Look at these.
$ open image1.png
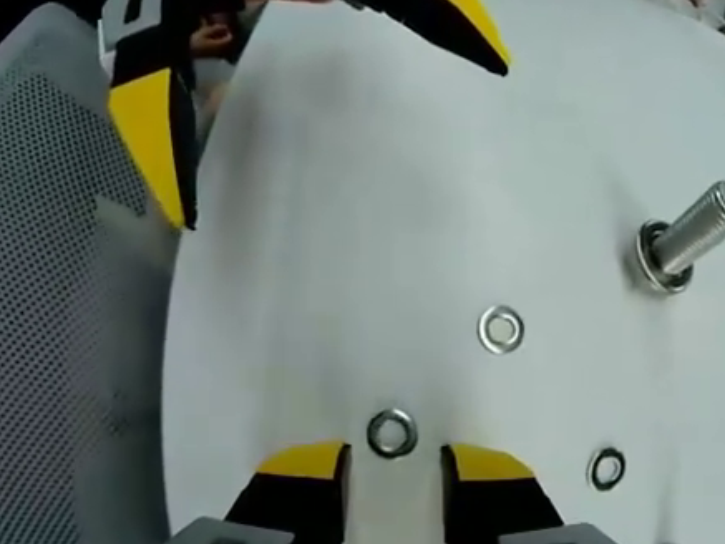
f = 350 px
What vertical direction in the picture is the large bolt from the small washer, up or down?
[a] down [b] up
b
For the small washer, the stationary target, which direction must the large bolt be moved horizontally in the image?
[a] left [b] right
a
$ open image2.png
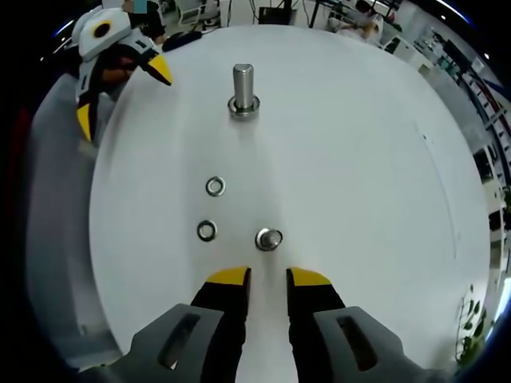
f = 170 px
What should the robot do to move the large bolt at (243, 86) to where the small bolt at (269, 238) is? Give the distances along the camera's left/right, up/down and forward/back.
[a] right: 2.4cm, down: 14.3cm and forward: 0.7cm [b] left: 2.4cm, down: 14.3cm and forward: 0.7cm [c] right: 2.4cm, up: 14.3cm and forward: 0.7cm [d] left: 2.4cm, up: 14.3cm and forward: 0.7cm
a
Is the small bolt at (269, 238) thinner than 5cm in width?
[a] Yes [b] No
a
